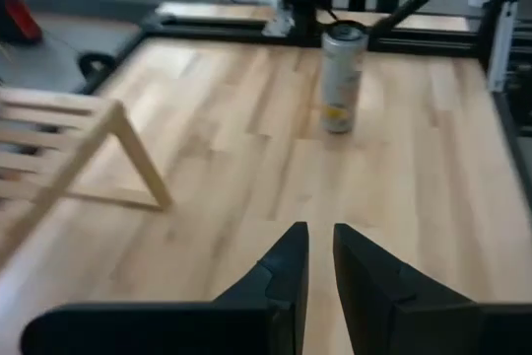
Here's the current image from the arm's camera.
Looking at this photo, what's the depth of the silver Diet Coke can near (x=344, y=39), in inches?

Approximately 15.7 in.

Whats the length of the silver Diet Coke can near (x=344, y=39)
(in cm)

Best guess, 15.9 cm.

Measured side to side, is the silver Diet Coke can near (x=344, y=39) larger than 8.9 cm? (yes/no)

no

